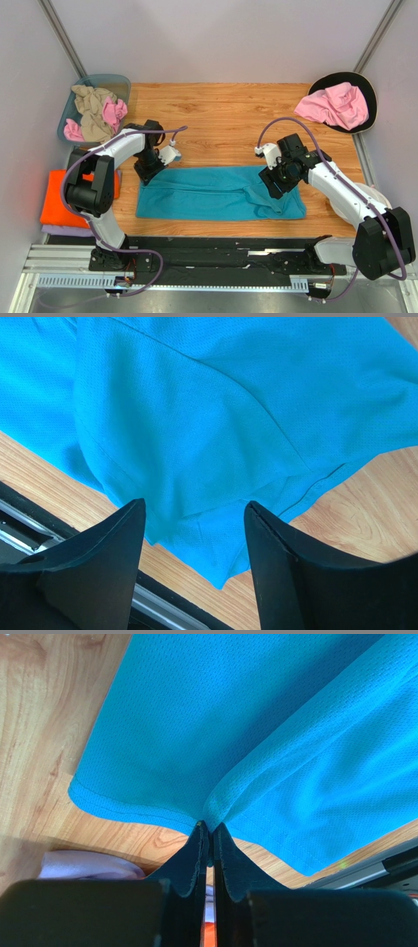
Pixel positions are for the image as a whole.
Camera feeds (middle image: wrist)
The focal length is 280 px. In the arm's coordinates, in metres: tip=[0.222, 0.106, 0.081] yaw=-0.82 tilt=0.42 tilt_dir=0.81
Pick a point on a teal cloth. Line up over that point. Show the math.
Teal cloth: at (214, 415)
Going straight down, the gripper lands at: (196, 460)
Gap right in the picture: about 0.012 m
Gap up in the picture: about 0.033 m
Picture right, in the arm's axes = (cos(yaw), sin(yaw)) = (cos(-0.82), sin(-0.82)) = (0.682, -0.731)
Picture up, in the arm's axes = (-sin(yaw), cos(yaw)) = (0.731, 0.682)
Move = gap right * picture right + gap up * picture up = 0.012 * (0.682, -0.731) + 0.033 * (0.731, 0.682) = (0.032, 0.014) m
Goal = tip + move = (0.222, 0.106) + (0.032, 0.014) = (0.254, 0.120) m
Length of the move = sqrt(0.032^2 + 0.014^2) = 0.035 m
Lined up already (within 0.02 m)? 0.035 >= 0.02, so no
